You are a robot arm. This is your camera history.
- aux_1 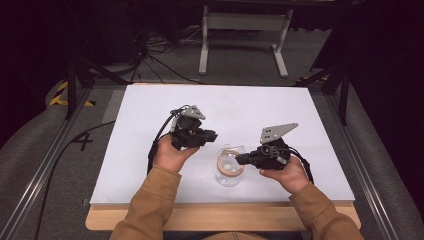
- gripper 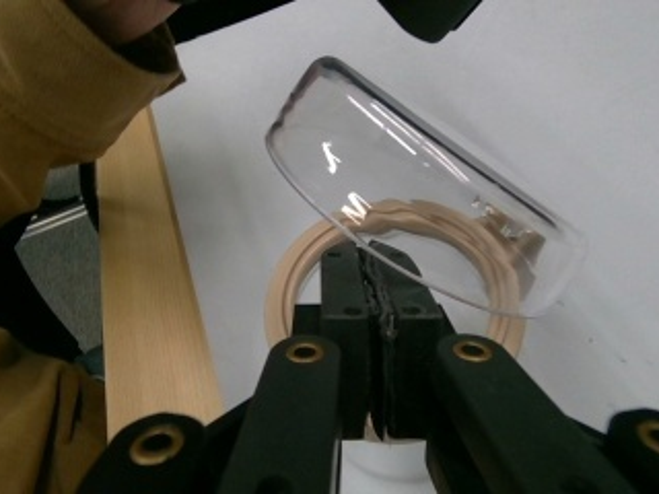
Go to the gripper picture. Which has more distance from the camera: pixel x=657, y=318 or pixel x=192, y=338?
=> pixel x=192, y=338
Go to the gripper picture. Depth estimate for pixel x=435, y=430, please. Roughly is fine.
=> 7 cm
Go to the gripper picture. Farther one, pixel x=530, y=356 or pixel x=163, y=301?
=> pixel x=163, y=301
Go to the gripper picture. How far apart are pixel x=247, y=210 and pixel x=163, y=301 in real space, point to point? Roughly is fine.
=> 8 cm
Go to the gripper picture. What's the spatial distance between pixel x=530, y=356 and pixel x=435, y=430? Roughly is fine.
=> 16 cm
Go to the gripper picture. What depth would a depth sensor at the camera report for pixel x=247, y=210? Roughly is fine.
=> 29 cm
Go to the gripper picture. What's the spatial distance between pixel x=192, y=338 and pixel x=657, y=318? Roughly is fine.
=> 24 cm
